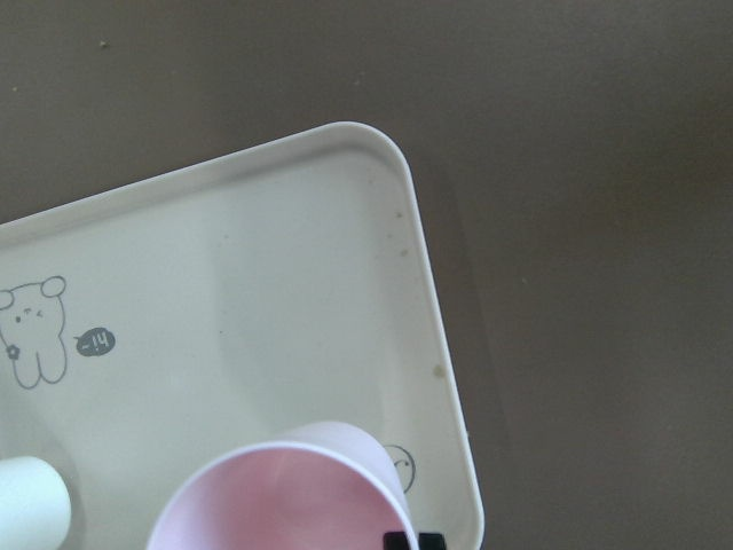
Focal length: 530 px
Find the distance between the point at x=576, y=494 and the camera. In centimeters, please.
23.5 centimeters
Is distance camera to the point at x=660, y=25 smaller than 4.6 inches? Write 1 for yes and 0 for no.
0
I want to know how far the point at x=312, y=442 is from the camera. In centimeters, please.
22.4 centimeters
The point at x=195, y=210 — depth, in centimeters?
28.9 centimeters
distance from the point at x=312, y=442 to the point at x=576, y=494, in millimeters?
120 millimeters
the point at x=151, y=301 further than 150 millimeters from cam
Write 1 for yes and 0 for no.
1
